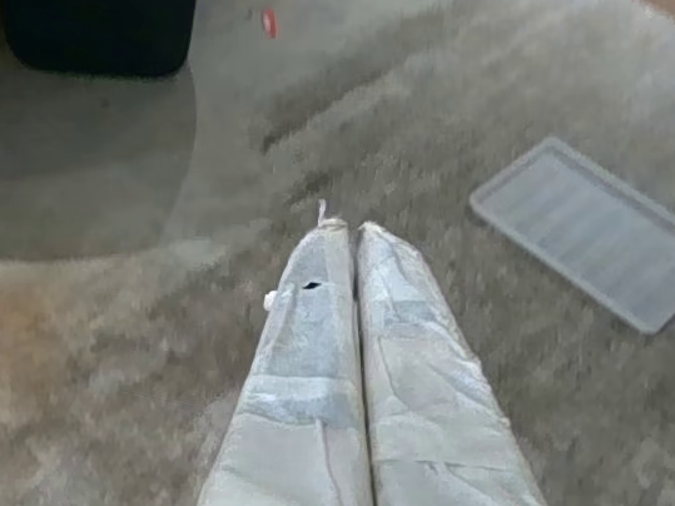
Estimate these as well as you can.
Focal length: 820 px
distance the surface at (x=474, y=193) and the surface at (x=153, y=189) 16.0 inches
distance the surface at (x=66, y=149) and the surface at (x=249, y=64) 11.9 inches
distance the surface at (x=118, y=55) and the surface at (x=447, y=14) 20.9 inches
For the surface at (x=112, y=455) and the surface at (x=474, y=193), whose distance to the camera is larger? the surface at (x=474, y=193)
